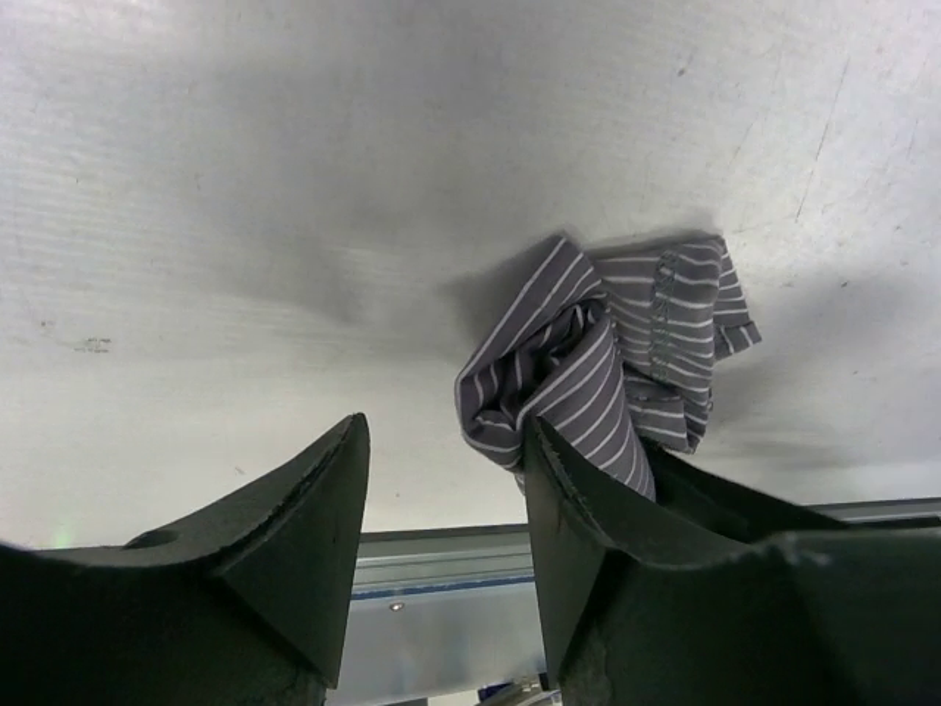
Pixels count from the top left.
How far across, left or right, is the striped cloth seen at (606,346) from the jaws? Right 4.3 centimeters.
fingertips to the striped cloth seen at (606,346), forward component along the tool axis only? Roughly 2.3 centimeters.
